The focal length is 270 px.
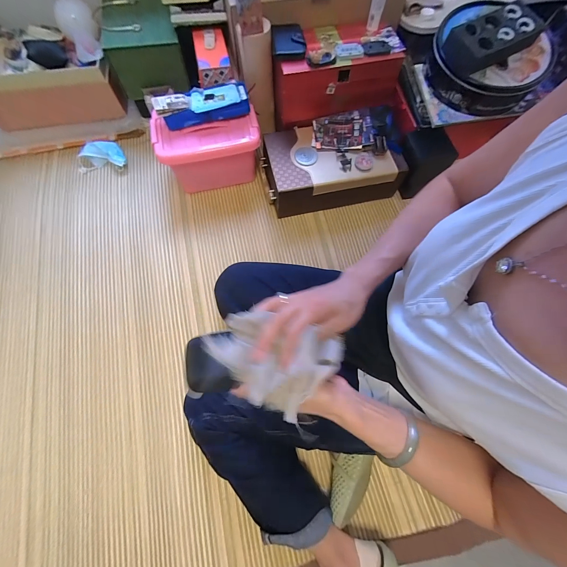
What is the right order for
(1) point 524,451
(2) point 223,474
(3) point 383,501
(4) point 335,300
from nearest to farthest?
(1) point 524,451, (4) point 335,300, (2) point 223,474, (3) point 383,501

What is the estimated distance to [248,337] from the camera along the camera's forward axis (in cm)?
30.7

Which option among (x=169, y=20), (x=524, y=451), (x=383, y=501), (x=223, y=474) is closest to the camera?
(x=524, y=451)

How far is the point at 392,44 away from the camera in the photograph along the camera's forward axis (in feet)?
2.057

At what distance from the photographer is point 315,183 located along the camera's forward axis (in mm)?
657

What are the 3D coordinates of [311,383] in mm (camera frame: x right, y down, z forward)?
(30, 106, 280)

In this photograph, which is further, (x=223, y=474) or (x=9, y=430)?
(x=9, y=430)

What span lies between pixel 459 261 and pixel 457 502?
0.891 feet

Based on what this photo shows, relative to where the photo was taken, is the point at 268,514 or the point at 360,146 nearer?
the point at 268,514

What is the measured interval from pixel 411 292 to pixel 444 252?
0.228 feet

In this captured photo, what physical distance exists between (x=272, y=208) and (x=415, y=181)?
0.399m

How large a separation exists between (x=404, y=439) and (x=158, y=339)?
0.561 metres

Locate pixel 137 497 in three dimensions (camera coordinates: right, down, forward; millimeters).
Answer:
(-304, 446, 553)

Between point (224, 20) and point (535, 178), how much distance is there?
2.713ft

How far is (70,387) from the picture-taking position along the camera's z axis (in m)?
0.608

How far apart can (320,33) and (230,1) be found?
0.713ft

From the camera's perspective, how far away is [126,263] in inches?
27.41

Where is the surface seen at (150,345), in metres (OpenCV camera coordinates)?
(-0.322, 0.151, 0.643)

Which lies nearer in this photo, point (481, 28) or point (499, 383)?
point (499, 383)

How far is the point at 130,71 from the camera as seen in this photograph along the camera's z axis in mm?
712

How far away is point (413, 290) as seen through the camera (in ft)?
1.082

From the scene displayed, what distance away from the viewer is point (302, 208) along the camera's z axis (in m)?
0.748

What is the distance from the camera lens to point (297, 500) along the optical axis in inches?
19.17
